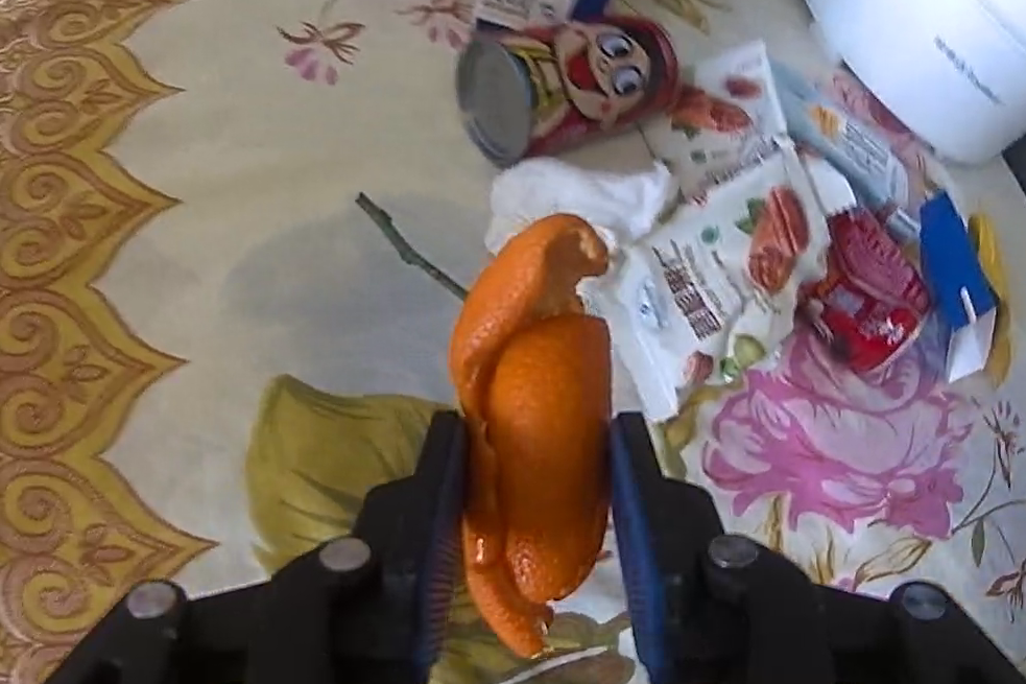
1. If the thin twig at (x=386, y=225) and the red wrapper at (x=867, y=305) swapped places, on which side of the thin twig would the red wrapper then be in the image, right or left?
left
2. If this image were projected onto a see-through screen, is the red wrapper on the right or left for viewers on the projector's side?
right
